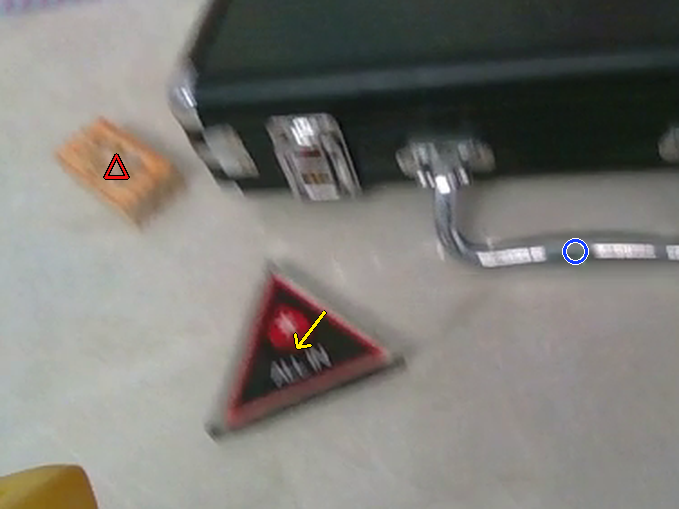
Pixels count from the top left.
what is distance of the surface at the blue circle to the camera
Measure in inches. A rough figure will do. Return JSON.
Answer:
{"value_in": 10}
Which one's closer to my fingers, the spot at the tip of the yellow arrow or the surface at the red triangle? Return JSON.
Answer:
{"value": "spot at the tip of the yellow arrow"}
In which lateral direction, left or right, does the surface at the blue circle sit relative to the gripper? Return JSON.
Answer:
{"value": "right"}
